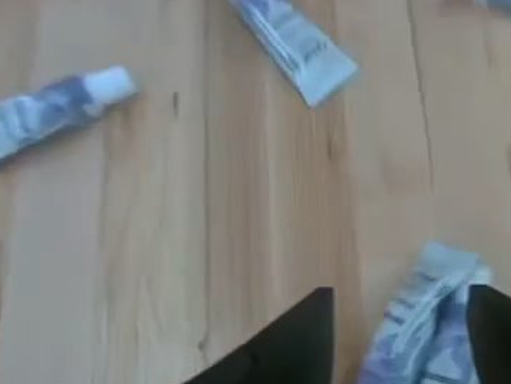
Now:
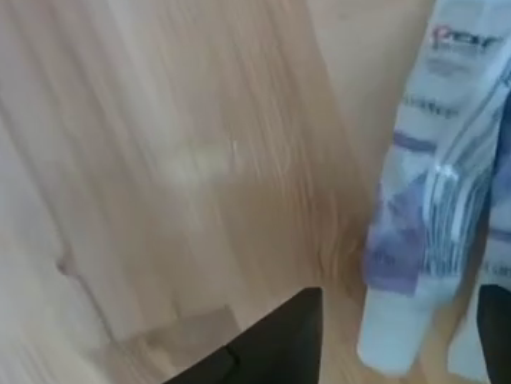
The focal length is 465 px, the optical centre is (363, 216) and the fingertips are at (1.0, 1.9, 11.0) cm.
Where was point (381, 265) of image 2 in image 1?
[366, 376]
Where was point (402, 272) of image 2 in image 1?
[377, 382]
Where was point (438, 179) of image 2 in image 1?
[403, 338]
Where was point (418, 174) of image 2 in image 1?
[394, 333]
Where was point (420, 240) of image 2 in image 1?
[389, 366]
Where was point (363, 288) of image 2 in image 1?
out of view
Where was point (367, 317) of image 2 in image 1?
out of view
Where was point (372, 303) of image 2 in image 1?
out of view
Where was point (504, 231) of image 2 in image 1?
[432, 373]
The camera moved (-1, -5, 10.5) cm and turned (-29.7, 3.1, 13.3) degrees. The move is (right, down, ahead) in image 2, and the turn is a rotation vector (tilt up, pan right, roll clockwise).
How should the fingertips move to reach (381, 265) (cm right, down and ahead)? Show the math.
Same point in image 1: (366, 376)
Lens distortion: small
Without the rotation = (366, 376) rotated by (29.7, -3.1, -13.3) degrees = (348, 128)
Parallax in y = 128 - 265 = -137 px
Pixels from centre = 128 - 216 = -88 px
Depth = (focal length * move down - pixels from centre * move ahead) / parallax = (465 * (-5) - (-88) * 10.5) / (-137) = (-2325 - (-924)) / (-137) = -1401 / (-137) = 10.2 cm
Right of the camera = (x - centre x) * depth / focal length = (381 - 363) * 10.2 / 465 = 0.4 cm
Down from the camera = (y - centre y) * depth / focal length = (265 - 216) * 10.2 / 465 = 1.1 cm
Offset = (right, down, depth) - fingertips = (0.4, 1.1, 10.2) - (1.0, 1.9, 11.0) = (-0.6, -0.8, -0.8) cm
Between the fingers? maybe
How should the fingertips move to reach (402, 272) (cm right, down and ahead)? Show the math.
Same point in image 1: (377, 382)
Lens distortion: small
Without the rotation = (377, 382) rotated by (29.7, -3.1, -13.3) degrees = (360, 131)
Parallax in y = 131 - 272 = -141 px
Pixels from centre = 131 - 216 = -85 px
Depth = (focal length * move down - pixels from centre * move ahead) / parallax = (465 * (-5) - (-85) * 10.5) / (-141) = (-2325 - (-892.5)) / (-141) = -1432.5 / (-141) = 10.2 cm
Right of the camera = (x - centre x) * depth / focal length = (402 - 363) * 10.2 / 465 = 0.9 cm
Down from the camera = (y - centre y) * depth / focal length = (272 - 216) * 10.2 / 465 = 1.2 cm
Offset = (right, down, depth) - fingertips = (0.9, 1.2, 10.2) - (1.0, 1.9, 11.0) = (-0.1, -0.7, -0.8) cm
Between the fingers? yes
